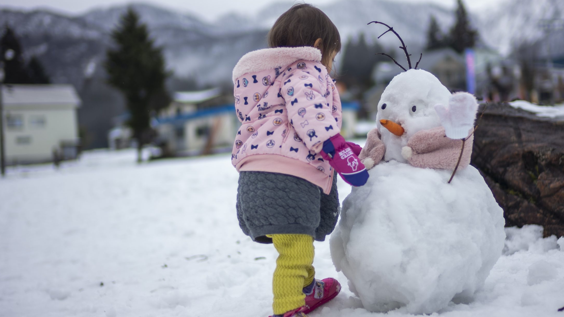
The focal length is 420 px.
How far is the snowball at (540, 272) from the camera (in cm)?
196.4
